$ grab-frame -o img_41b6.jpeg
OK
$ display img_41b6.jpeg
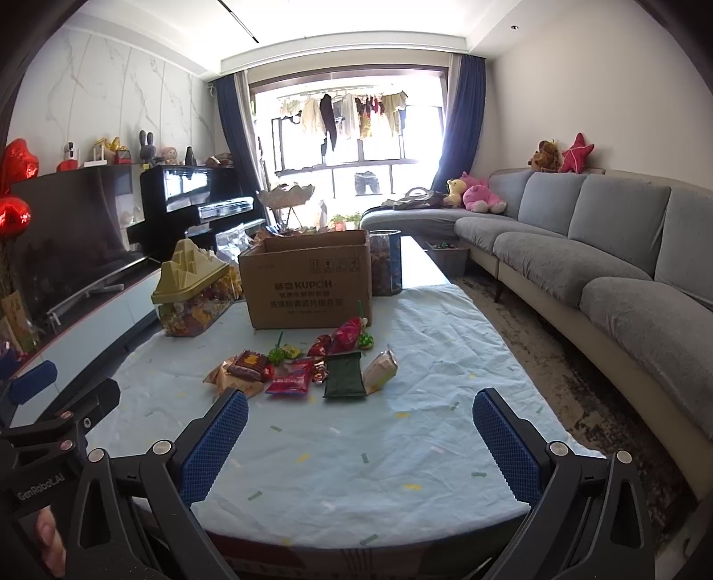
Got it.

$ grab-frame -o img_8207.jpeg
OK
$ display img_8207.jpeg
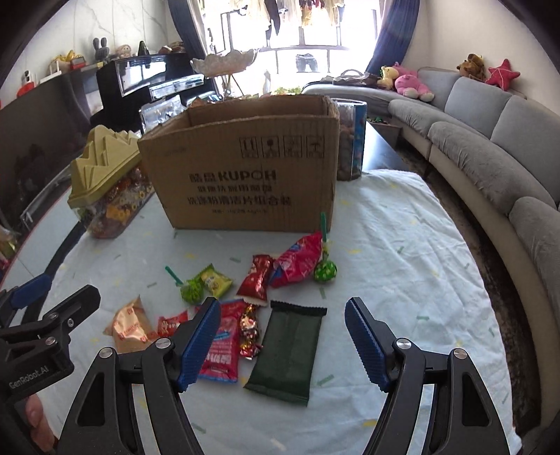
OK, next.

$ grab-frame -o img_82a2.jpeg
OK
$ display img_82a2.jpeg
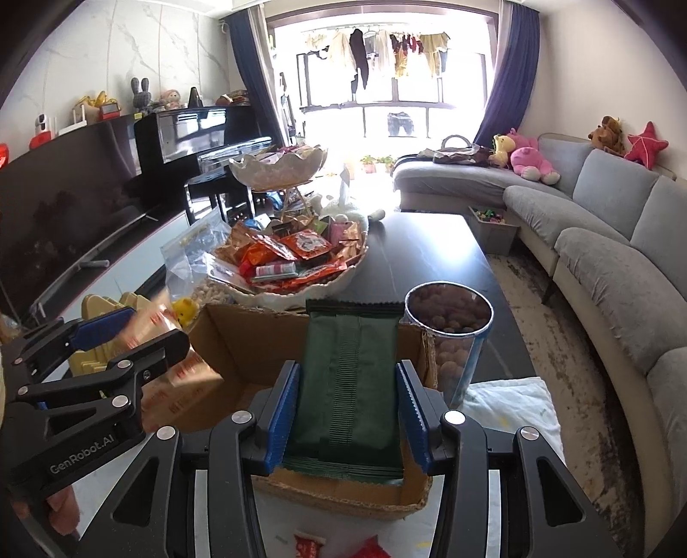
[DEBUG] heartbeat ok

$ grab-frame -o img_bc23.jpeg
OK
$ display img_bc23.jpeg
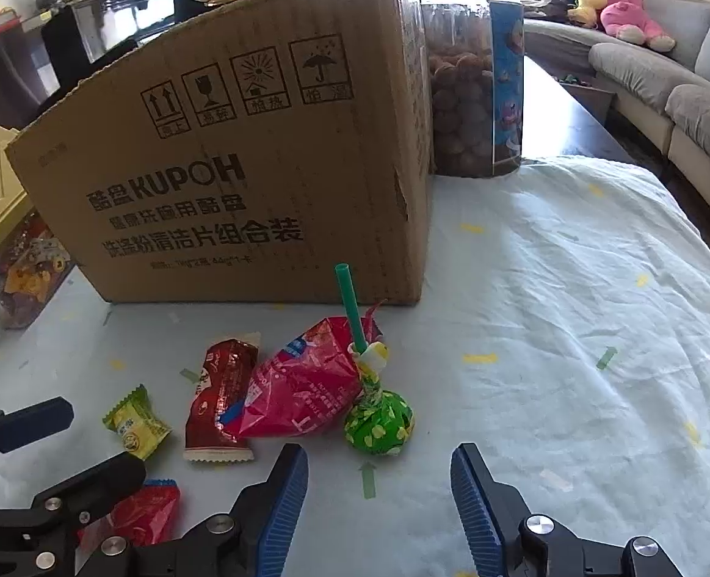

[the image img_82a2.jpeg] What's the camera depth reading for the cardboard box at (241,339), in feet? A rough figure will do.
1

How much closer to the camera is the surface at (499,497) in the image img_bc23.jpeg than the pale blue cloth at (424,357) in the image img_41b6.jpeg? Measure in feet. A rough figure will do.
1

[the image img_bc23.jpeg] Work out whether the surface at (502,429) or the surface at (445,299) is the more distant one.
surface at (445,299)

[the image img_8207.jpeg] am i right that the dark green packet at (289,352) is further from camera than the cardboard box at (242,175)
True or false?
False.

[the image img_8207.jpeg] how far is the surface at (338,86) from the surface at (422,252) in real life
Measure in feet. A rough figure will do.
6

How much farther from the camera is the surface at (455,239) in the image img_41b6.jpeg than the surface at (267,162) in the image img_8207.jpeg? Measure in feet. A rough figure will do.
6

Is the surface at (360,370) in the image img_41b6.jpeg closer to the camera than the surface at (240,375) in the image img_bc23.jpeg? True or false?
False.

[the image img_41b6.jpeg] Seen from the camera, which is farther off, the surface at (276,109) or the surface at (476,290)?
surface at (276,109)

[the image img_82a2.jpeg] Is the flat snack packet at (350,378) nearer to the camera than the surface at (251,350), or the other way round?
flat snack packet at (350,378)

